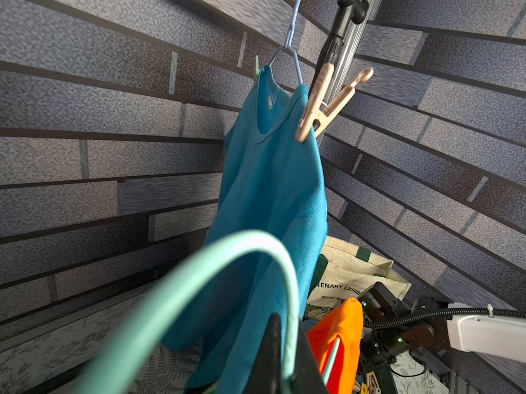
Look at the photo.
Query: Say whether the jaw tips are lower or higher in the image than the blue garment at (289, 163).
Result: lower
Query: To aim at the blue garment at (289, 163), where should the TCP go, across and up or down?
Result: right by 0.8 centimetres, up by 2.0 centimetres
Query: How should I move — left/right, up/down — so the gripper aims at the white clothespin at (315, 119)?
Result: right by 2.9 centimetres, up by 5.7 centimetres
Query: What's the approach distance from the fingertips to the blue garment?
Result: 13.5 centimetres
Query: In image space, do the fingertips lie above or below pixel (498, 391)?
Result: above
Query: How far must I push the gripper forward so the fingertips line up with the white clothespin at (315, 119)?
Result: 13.1 centimetres
